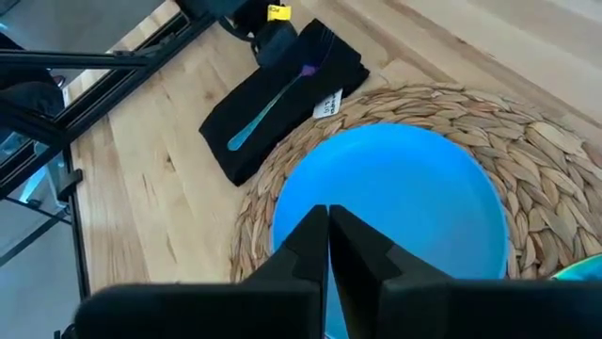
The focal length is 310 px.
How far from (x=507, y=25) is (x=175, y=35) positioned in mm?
513

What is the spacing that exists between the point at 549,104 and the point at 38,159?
2.587 ft

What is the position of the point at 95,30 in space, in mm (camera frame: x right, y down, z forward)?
(-1767, -1199, 2600)

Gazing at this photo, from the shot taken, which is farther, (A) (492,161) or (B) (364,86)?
(B) (364,86)

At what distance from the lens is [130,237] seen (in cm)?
42.8

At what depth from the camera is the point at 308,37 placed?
0.42 metres

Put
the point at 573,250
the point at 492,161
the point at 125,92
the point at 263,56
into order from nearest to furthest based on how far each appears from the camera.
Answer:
1. the point at 573,250
2. the point at 492,161
3. the point at 263,56
4. the point at 125,92

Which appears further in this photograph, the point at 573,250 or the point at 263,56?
the point at 263,56

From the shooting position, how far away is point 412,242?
27.2 centimetres

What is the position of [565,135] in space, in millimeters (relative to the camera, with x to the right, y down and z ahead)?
(234, -30, 264)

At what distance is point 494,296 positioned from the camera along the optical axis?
0.03 meters

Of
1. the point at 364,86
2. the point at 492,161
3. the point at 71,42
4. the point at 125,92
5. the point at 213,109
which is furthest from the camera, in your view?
the point at 71,42

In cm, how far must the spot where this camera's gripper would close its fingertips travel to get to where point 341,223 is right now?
2.3

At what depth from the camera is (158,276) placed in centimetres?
38.3

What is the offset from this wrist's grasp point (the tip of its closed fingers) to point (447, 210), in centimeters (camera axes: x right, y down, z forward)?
(12.0, 1.8, 15.8)

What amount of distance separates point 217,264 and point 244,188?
0.312ft

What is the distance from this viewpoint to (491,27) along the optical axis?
34.3cm

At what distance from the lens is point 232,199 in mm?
386

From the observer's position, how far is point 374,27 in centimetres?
40.8

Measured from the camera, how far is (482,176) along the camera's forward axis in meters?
0.24

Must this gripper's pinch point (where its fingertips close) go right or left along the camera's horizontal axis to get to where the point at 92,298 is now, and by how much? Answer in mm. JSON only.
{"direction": "left", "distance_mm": 33}

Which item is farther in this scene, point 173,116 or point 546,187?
point 173,116

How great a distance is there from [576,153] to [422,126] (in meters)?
0.13

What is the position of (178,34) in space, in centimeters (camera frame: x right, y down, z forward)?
(-22.1, -24.6, 55.0)

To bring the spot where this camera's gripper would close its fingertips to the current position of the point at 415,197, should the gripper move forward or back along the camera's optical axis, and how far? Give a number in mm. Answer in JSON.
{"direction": "forward", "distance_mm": 175}

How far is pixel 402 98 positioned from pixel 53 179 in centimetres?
61.8

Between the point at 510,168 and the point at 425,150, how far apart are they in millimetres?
75
